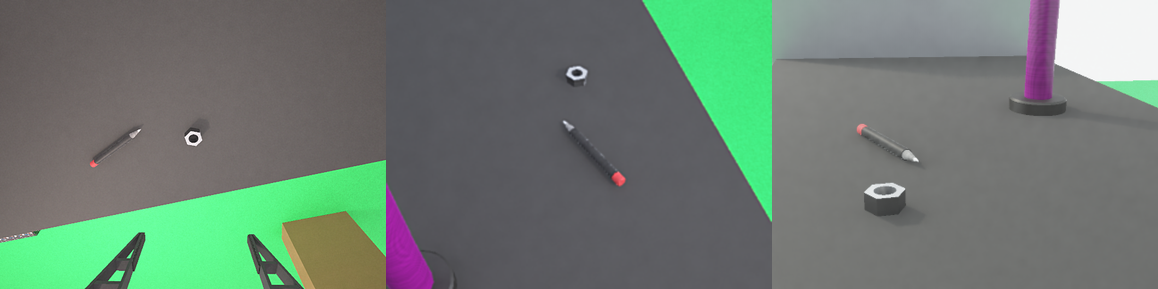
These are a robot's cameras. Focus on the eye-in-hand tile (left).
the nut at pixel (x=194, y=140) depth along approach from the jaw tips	29.0 centimetres.
